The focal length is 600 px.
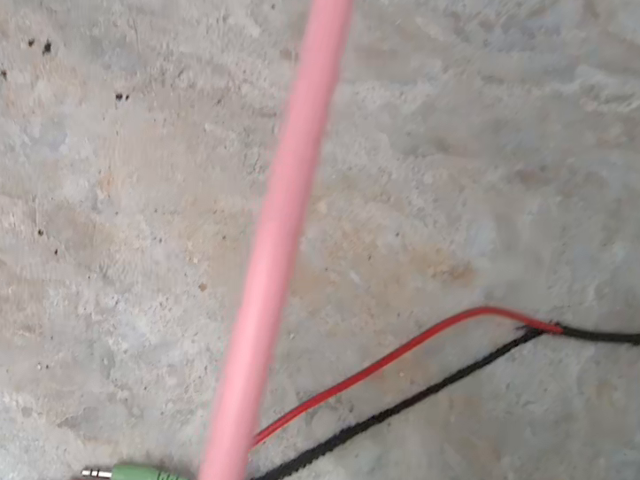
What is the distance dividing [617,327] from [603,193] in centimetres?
6.2

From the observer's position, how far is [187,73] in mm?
299

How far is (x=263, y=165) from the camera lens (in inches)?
11.77

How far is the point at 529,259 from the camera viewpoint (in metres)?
0.32

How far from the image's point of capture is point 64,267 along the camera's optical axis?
26.4 centimetres

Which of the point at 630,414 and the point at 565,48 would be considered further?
the point at 565,48

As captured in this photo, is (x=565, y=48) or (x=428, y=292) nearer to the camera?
(x=428, y=292)

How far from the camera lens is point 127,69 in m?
0.29

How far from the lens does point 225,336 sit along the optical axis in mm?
276

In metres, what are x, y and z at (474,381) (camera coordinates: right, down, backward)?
(0.065, 0.061, -0.301)

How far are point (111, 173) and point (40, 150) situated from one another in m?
0.04

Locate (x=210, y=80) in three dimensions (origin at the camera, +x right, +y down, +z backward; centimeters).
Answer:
(-5.9, -7.7, -30.1)

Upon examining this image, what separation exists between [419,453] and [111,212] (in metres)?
0.18

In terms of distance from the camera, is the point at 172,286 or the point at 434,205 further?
the point at 434,205

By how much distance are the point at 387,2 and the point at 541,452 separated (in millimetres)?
220

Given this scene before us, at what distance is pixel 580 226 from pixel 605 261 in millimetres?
19

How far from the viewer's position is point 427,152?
320 millimetres

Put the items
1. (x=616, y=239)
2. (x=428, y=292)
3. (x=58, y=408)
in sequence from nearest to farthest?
(x=58, y=408) → (x=428, y=292) → (x=616, y=239)

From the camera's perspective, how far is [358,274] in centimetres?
29.8

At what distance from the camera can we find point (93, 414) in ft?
0.84

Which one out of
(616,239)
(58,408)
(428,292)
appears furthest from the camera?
(616,239)

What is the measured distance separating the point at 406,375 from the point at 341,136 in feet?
0.37

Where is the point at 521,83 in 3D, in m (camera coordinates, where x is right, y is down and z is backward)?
(0.098, -0.076, -0.341)
